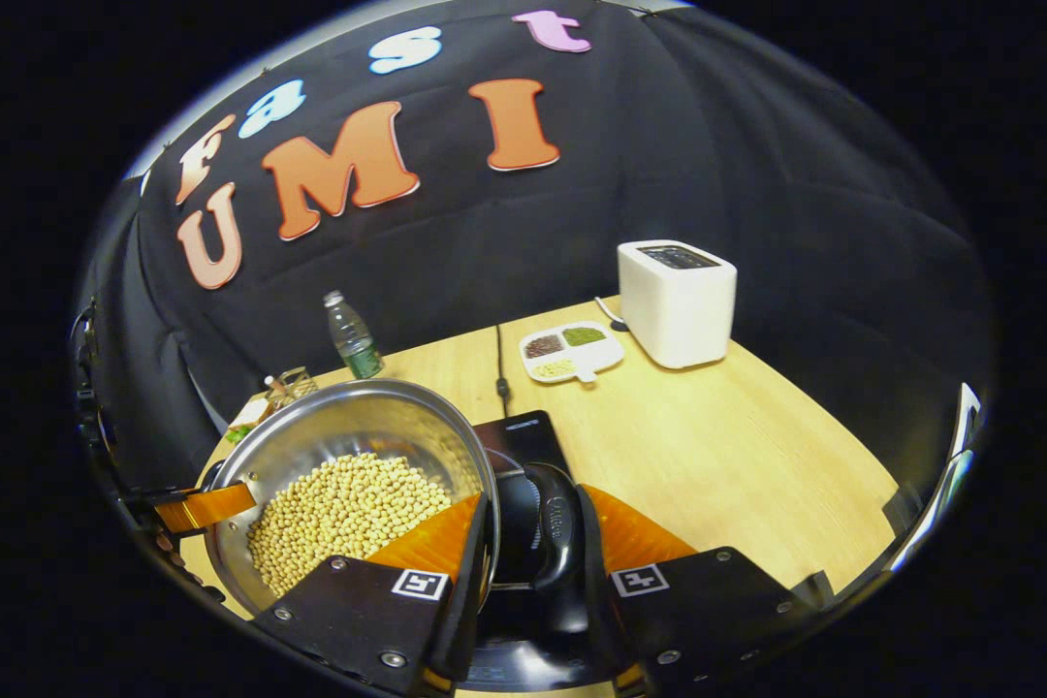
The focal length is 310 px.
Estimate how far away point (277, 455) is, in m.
0.21
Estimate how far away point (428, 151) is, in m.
0.52
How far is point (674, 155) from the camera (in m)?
0.57
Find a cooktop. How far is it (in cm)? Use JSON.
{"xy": [523, 442], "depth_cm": 30.1}
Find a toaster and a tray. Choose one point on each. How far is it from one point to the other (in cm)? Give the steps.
Toaster: pixel (679, 301), depth ≈ 32.8 cm
Tray: pixel (571, 351), depth ≈ 49.0 cm
Difference across the image ≈ 12.5 cm
Depth difference = 49.0 - 32.8 = 16.2 cm
Straight-line distance = sqrt(difference across the image^2 + depth difference^2) = sqrt(12.5^2 + 16.2^2) = 20.5 cm
